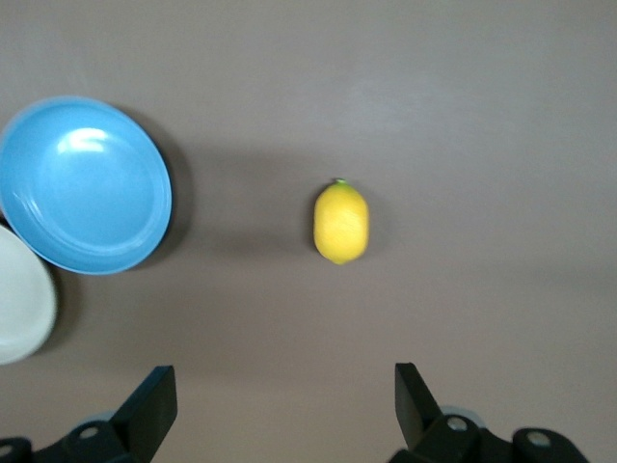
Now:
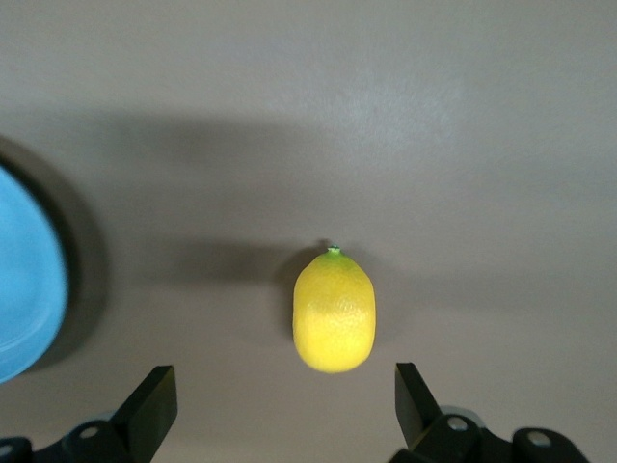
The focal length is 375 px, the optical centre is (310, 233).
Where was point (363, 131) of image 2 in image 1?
[362, 104]
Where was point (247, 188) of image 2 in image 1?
[285, 142]
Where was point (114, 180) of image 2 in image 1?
[200, 137]
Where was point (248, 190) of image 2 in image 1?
[286, 144]
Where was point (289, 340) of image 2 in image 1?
[311, 246]
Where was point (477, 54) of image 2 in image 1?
[436, 53]
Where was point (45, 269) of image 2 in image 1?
[155, 194]
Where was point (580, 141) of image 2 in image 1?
[511, 110]
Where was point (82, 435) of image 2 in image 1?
on the gripper
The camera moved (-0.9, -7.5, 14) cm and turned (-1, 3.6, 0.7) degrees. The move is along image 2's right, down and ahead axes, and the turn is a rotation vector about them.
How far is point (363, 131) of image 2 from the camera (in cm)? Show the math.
Match in image 1: (362, 104)
Lens distortion: small
Corrected for the turn = (362, 104) rotated by (1, -3.6, -0.7) degrees = (337, 97)
Shift in y = 97 - 131 = -34 px
Pixels from centre = 97 - 233 = -136 px
Depth = (focal length * move down - pixels from centre * move ahead) / shift = (375 * (-7.5) - (-136) * 14) / (-34) = (-2812.5 - (-1904)) / (-34) = -908.5 / (-34) = 26.7 cm
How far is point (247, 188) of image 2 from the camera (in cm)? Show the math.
Match in image 1: (285, 142)
Lens distortion: small
Corrected for the turn = (285, 142) rotated by (1, -3.6, -0.7) degrees = (260, 135)
Shift in y = 135 - 188 = -53 px
Pixels from centre = 135 - 233 = -98 px
Depth = (focal length * move down - pixels from centre * move ahead) / shift = (375 * (-7.5) - (-98) * 14) / (-53) = (-2812.5 - (-1372)) / (-53) = -1440.5 / (-53) = 27.2 cm
